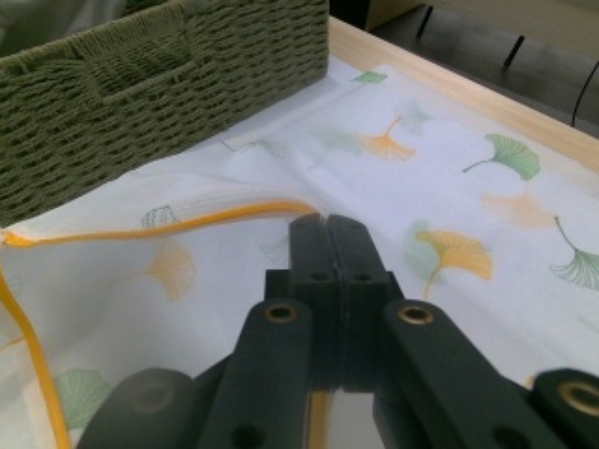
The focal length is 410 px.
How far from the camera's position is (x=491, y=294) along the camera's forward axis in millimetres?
263

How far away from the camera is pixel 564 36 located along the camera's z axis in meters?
1.256

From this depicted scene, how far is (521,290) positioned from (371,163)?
15.0cm

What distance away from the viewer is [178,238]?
0.299 meters

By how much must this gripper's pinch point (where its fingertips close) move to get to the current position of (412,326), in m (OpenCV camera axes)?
(0.013, 0.011, -0.044)

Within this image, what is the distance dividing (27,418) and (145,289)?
9.6 cm

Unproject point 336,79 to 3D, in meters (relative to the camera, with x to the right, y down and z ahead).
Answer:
(0.039, -0.155, 0.435)

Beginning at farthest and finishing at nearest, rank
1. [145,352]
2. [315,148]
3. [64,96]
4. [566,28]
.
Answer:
[566,28], [315,148], [64,96], [145,352]

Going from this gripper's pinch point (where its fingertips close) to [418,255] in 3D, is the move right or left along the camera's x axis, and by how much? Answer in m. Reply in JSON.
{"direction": "right", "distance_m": 0.076}

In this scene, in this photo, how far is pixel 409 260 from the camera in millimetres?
282

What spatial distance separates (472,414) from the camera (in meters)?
0.050

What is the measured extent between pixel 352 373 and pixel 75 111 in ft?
0.969

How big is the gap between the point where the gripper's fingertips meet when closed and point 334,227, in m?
0.007

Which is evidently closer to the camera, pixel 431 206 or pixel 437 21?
pixel 431 206

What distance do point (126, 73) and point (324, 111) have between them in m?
0.183

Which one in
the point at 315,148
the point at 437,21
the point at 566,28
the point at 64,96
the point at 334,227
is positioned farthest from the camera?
the point at 437,21

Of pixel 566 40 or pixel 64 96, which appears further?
pixel 566 40

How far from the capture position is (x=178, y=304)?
26.7cm

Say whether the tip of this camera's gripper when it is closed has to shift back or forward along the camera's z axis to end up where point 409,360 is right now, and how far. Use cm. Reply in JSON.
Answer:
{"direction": "back", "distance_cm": 5.2}

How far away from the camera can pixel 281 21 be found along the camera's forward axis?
14.30 inches

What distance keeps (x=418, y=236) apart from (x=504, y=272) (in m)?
0.060

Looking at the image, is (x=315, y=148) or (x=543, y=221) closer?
(x=543, y=221)

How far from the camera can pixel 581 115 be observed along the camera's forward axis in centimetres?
139.3

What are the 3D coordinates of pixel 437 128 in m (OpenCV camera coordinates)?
(0.125, -0.088, 0.374)

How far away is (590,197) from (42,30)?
57.1cm

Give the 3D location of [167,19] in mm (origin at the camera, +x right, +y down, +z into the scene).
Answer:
(-98, -152, 297)

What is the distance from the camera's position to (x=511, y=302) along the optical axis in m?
0.259
